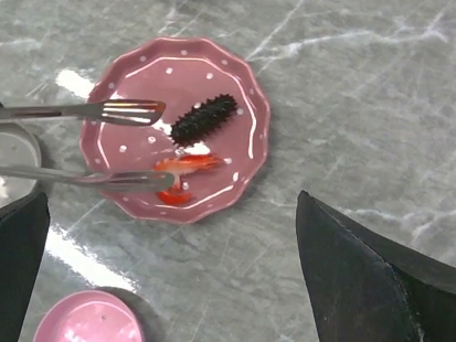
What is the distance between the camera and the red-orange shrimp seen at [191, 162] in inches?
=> approx. 16.9 inches
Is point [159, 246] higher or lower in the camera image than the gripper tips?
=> lower
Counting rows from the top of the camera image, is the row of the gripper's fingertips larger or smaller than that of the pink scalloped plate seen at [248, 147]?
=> larger
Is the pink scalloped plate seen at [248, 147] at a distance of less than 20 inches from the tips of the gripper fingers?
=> yes
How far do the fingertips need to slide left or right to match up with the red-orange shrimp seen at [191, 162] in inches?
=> right 0.4 inches
